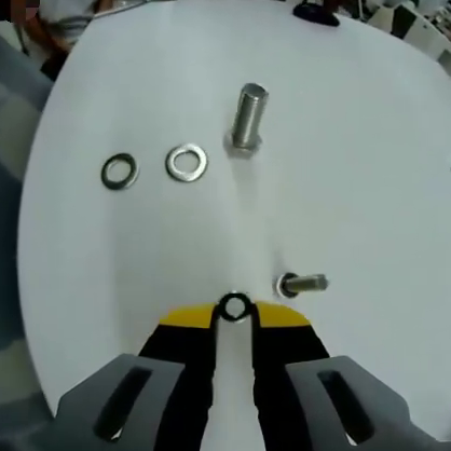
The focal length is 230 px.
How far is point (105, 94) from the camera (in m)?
0.212
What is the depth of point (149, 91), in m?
0.216
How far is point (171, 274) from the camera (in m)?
0.156
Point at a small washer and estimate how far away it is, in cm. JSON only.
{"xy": [180, 176], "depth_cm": 18.2}
